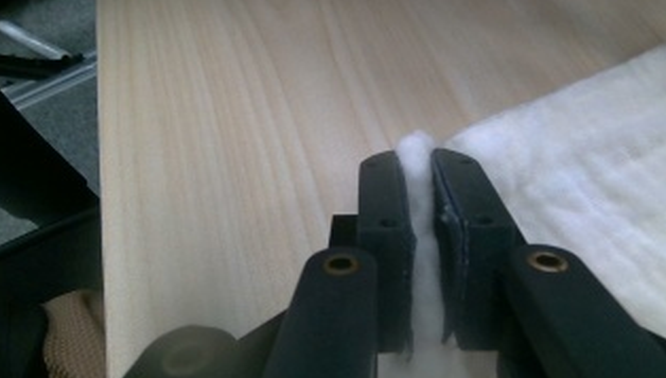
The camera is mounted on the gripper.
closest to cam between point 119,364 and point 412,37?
Point 119,364.
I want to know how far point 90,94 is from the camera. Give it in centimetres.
About 116.5 cm.
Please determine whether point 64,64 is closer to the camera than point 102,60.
No.
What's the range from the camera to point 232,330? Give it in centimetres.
About 11.6 cm.
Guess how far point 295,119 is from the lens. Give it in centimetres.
About 13.9 cm.
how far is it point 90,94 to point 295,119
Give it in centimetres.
About 119.6 cm.
